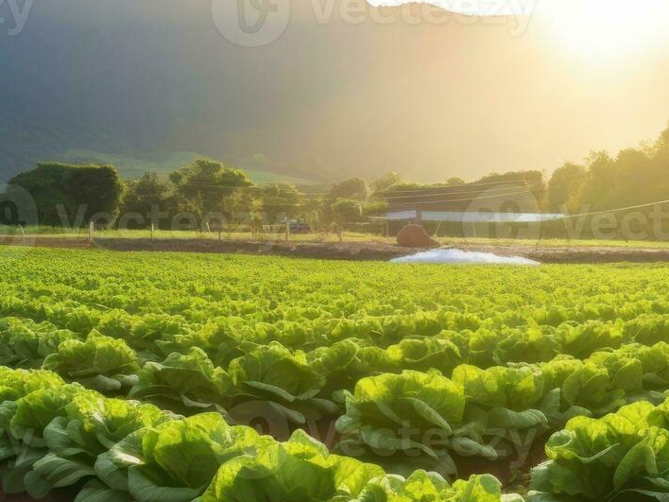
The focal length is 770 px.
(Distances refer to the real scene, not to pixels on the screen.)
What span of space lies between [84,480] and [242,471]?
201 cm

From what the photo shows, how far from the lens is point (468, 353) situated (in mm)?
8706

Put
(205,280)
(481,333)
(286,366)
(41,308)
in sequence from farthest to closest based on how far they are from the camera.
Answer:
(205,280) > (41,308) > (481,333) > (286,366)

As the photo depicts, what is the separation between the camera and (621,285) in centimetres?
2030

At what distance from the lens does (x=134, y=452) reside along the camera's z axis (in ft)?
17.3

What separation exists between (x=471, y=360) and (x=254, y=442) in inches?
169

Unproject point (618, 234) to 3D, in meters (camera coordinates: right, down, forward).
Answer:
(26.71, -1.47, 69.62)

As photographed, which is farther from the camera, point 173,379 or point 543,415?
point 173,379

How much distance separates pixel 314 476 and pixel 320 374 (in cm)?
327

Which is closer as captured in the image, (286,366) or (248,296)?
(286,366)

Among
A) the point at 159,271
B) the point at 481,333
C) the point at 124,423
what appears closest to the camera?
the point at 124,423

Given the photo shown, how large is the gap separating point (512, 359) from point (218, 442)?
479cm

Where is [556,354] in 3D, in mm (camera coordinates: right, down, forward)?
(2677, 1244, 9018)

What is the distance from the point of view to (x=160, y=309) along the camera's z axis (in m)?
15.7

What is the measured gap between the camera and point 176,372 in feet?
24.7

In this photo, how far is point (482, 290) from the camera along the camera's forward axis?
63.4ft

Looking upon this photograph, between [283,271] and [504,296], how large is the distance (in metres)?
12.6

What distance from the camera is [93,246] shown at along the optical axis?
53207 millimetres

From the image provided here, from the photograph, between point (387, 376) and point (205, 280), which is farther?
point (205, 280)

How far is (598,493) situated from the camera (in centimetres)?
467

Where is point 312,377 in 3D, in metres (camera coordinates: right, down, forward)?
(-0.18, 1.21, 7.48)

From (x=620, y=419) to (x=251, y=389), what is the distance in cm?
366

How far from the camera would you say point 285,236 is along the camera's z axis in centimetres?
6693
